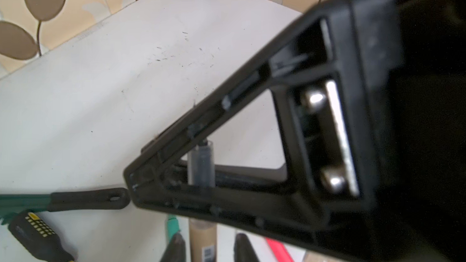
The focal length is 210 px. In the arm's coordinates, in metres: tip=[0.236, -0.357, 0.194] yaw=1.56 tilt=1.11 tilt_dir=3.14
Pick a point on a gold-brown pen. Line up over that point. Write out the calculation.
Gold-brown pen: at (203, 251)
Going straight down, the gripper lands at: (209, 247)
Gap right in the picture ≈ -0.002 m
Gap up in the picture ≈ -0.003 m
Picture right, in the arm's axes = (cos(yaw), sin(yaw)) = (cos(1.56), sin(1.56)) = (0.011, 1.000)
Picture up, in the arm's axes = (-sin(yaw), cos(yaw)) = (-1.000, 0.011)
Move = gap right × picture right + gap up × picture up = -0.002 × (0.011, 1.000) + (-0.003) × (-1.000, 0.011) = (0.003, -0.002) m
New position = tip + move = (0.236, -0.357) + (0.003, -0.002) = (0.239, -0.359) m
Distance to move = √(0.003² + (-0.002)²) = 0.004 m
Already lined up (within 0.02 m)? 0.004 < 0.02, so yes
